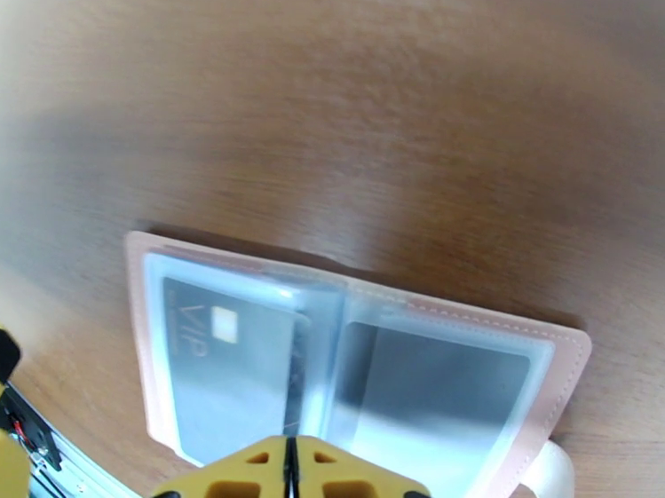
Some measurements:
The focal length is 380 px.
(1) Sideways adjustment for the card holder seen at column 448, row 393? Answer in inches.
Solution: Right 1.6 inches.
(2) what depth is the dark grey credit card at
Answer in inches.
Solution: 4.5 inches.
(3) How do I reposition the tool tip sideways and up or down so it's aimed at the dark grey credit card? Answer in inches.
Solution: Left 0.9 inches, up 0.2 inches.
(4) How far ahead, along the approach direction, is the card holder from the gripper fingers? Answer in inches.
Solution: 0.4 inches.
